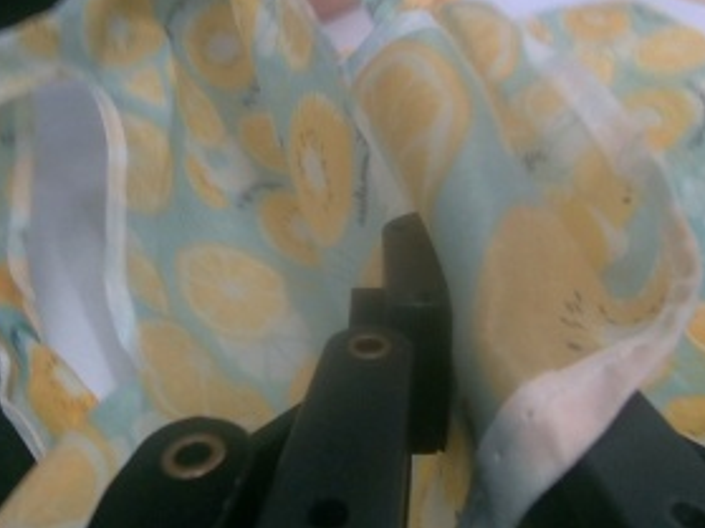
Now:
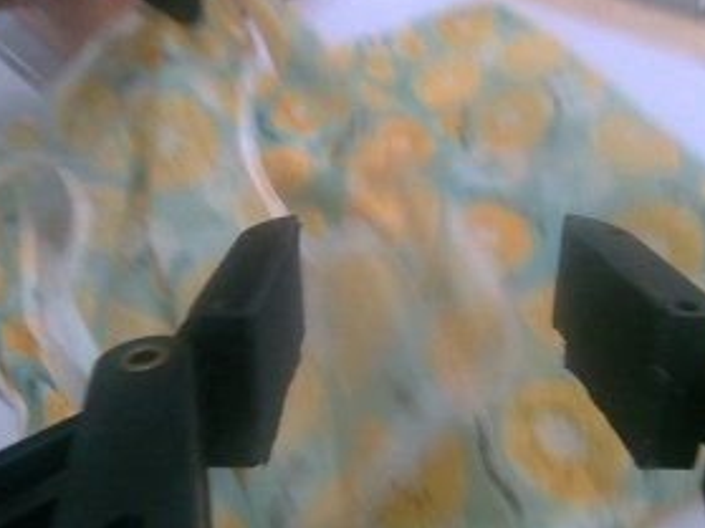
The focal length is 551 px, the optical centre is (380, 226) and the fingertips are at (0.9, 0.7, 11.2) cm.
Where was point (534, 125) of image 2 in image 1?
[676, 125]
